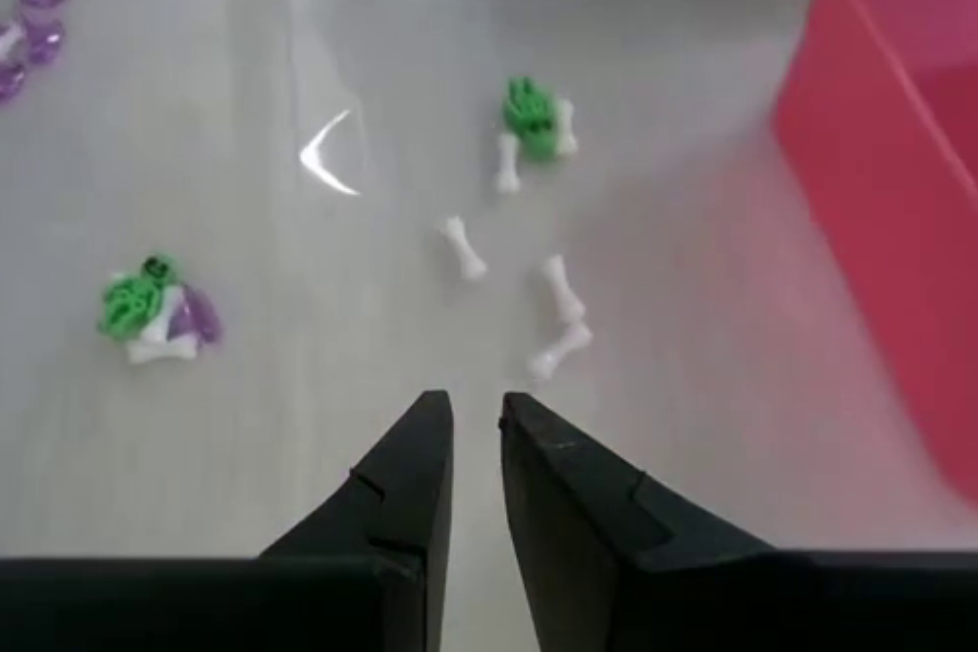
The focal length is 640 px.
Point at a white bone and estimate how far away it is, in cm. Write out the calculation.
Pixel: (578, 336)
Edges: (533, 376), (585, 329)
Span in the image = sqrt((585 - 533)^2 + (376 - 329)^2) = 70 px
True span: about 2.5 cm
Distance from the camera = focal length * true span / span in the image = 640 * 2.5 / 70 = 22.9 cm
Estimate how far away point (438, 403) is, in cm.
10.1
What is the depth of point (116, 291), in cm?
22.5
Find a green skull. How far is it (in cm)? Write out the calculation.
Pixel: (531, 108)
Edges: (530, 79), (530, 158)
Span in the image = 158 - 79 = 79 px
True span: about 3.3 cm
Distance from the camera = focal length * true span / span in the image = 640 * 3.3 / 79 = 26.7 cm
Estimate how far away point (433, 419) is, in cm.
9.3
